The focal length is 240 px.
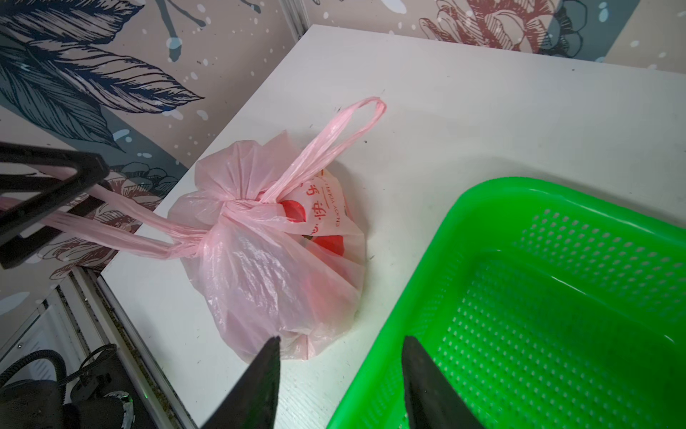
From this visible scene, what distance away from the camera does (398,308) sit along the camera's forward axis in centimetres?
21.0

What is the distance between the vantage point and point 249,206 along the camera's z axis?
242 millimetres

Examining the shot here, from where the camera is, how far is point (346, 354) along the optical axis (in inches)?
11.56

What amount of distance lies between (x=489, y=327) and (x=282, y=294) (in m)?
0.227

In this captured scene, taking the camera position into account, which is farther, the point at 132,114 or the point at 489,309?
the point at 132,114

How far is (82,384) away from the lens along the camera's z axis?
1.155 ft

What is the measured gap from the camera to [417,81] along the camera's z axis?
17.67 inches

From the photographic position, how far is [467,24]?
445 millimetres

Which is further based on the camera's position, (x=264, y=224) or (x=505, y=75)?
(x=505, y=75)

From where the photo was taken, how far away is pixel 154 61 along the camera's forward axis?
45.8 cm

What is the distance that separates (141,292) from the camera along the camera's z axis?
414 millimetres

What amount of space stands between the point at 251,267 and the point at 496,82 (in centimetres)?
46.1

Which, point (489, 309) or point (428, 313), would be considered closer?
point (428, 313)

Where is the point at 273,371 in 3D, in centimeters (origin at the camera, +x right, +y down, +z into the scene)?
(-2.3, 5.2, 8.3)

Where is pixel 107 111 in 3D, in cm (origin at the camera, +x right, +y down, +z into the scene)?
(-42.2, -16.9, 43.3)

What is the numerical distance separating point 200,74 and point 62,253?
42.6 cm

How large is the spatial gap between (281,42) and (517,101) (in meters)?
0.581
